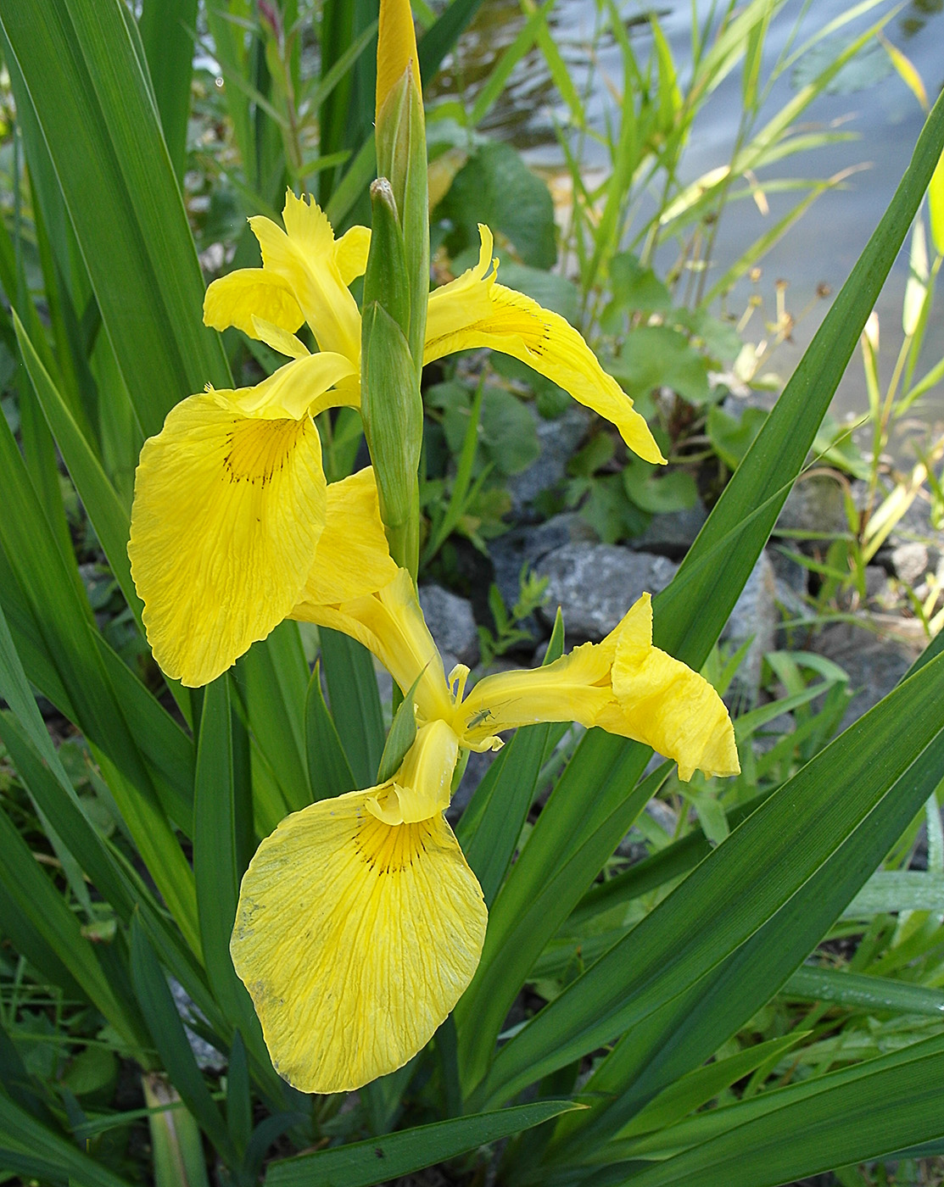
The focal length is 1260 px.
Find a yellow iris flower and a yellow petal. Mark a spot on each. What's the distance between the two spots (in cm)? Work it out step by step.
Yellow iris flower: at (392, 844), depth ≈ 22.3 cm
Yellow petal: at (354, 941), depth ≈ 21.2 cm
Difference in the image plane ≈ 1.5 cm
Depth difference = 22.3 - 21.2 = 1.1 cm
Distance = √(difference in the image plane² + depth difference²) = √(1.5² + 1.1²) = 1.9 cm
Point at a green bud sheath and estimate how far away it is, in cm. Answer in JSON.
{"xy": [407, 192], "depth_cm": 21.5}
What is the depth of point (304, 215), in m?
0.257
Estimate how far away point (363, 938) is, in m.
0.212
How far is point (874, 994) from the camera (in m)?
0.317
